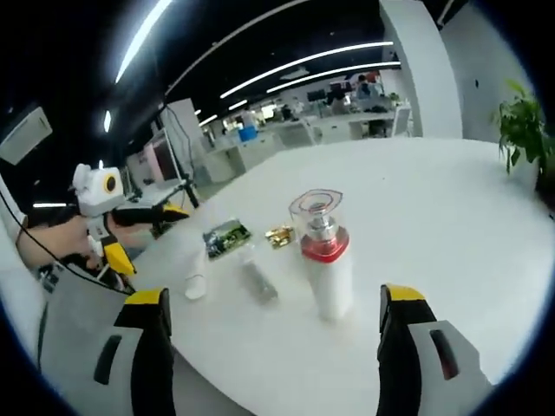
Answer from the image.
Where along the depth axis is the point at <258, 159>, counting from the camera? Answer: 2.97 metres
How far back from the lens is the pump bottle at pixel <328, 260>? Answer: 0.14 metres
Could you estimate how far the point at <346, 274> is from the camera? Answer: 0.16 metres
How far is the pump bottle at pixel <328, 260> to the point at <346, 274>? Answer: 0.04 metres
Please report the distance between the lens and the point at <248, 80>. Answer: 4.31 metres
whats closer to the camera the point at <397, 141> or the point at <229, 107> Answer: The point at <397, 141>
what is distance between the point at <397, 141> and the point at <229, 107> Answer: 5.49 metres
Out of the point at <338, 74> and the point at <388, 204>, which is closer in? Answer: The point at <388, 204>
